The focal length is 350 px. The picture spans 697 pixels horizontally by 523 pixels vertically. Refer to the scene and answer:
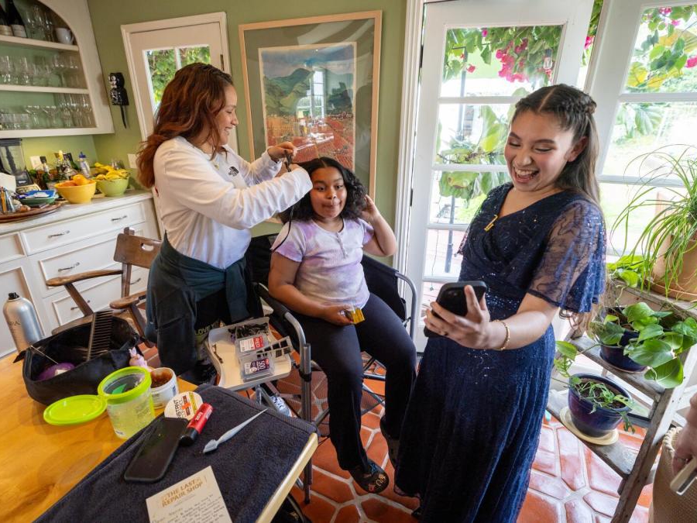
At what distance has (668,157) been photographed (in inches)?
61.9

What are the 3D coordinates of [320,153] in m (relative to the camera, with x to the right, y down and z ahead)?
(-0.19, -0.70, 2.30)

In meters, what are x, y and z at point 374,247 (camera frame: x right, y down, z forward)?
(0.13, -0.07, 1.72)

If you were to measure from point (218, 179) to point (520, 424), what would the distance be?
47.0 inches

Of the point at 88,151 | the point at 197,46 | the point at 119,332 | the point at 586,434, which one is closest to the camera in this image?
the point at 119,332

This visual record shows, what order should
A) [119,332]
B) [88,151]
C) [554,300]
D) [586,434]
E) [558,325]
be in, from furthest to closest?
1. [88,151]
2. [558,325]
3. [586,434]
4. [119,332]
5. [554,300]

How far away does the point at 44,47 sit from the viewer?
2531 mm

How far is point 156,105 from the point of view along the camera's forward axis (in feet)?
8.91

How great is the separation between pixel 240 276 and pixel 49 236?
68.9 inches

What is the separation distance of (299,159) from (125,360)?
1.80 m

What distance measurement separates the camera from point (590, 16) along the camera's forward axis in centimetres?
157

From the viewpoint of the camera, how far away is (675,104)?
60.9 inches

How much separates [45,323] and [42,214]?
740 mm

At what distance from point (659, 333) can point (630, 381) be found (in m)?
0.26

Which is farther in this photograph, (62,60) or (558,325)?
(62,60)

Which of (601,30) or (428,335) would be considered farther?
(601,30)

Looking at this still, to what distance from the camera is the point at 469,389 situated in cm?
103

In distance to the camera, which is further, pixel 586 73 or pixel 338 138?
pixel 338 138

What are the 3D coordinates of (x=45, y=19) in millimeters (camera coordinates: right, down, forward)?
(-2225, -1773, 2542)

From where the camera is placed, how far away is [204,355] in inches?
58.5

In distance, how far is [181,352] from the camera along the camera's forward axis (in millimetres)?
1324

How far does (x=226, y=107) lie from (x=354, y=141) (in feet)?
3.50

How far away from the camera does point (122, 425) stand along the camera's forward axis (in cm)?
74
